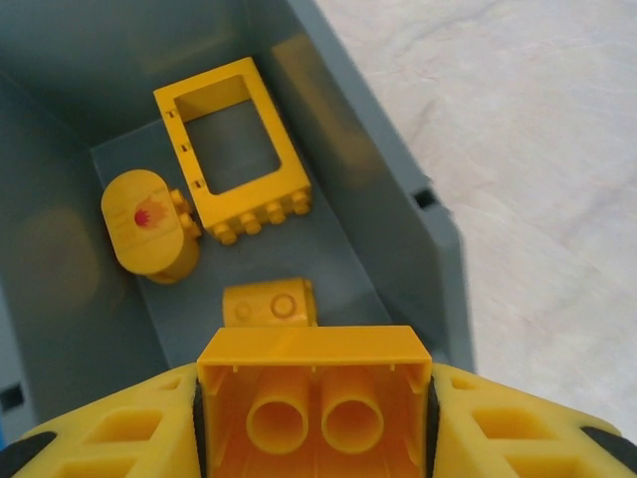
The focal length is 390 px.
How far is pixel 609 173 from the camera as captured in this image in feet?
0.843

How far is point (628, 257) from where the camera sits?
242 mm

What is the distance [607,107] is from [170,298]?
0.321 metres

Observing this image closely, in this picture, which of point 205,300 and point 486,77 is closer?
point 205,300

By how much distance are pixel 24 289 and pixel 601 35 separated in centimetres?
38.9

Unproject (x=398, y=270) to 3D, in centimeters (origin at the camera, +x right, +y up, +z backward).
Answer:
(3.8, -1.3, -17.3)

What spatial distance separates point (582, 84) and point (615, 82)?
2.3 cm

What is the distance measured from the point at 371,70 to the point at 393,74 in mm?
16

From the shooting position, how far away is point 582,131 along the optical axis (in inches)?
10.46

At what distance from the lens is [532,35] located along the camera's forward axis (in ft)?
0.946

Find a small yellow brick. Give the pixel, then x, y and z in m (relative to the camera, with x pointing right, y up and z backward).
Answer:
(269,304), at (-0.023, -0.033, -0.205)

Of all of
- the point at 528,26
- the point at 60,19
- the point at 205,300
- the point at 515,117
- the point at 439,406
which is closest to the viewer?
the point at 439,406

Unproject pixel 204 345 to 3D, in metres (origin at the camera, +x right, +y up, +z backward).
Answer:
(-0.063, -0.061, -0.228)

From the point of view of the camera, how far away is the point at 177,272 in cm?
22.7

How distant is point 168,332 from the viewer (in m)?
0.230

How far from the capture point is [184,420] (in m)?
0.068

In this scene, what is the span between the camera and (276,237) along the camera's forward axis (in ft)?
0.804

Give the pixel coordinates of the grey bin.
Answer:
(378,199)

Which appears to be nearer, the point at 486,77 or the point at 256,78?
the point at 256,78
